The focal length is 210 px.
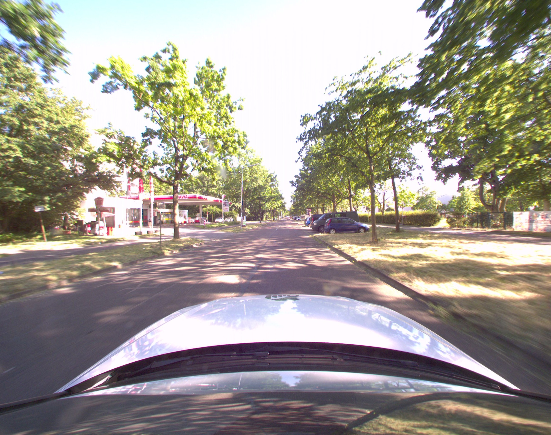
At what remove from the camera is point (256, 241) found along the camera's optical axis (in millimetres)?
13883

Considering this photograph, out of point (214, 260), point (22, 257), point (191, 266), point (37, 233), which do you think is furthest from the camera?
point (37, 233)

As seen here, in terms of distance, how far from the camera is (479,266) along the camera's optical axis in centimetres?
568

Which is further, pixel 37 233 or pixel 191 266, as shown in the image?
pixel 37 233

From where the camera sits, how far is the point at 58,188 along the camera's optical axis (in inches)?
584

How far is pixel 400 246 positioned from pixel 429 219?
59.3 ft

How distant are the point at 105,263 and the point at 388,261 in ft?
31.8

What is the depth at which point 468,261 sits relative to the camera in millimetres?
6156

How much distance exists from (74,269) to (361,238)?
1317 cm

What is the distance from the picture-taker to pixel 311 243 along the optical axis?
40.6ft

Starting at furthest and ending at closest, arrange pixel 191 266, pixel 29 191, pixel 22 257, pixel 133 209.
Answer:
pixel 133 209
pixel 29 191
pixel 22 257
pixel 191 266

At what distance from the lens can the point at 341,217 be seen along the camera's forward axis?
1755 centimetres

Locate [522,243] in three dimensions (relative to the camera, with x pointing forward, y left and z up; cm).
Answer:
(937, -1104, -121)

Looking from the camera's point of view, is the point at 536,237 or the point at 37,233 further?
the point at 37,233

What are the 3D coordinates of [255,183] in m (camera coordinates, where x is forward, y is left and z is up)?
(33.22, 3.81, 5.18)

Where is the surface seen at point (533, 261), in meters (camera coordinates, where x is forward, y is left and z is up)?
(6.14, -7.56, -1.33)

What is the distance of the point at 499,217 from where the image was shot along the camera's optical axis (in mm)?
17680

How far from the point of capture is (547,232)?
12.8 m

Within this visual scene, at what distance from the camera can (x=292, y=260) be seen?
741cm

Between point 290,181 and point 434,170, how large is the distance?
2376cm

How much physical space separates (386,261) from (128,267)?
362 inches

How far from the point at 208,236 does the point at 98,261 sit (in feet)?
42.0

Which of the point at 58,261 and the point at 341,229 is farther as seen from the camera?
the point at 341,229
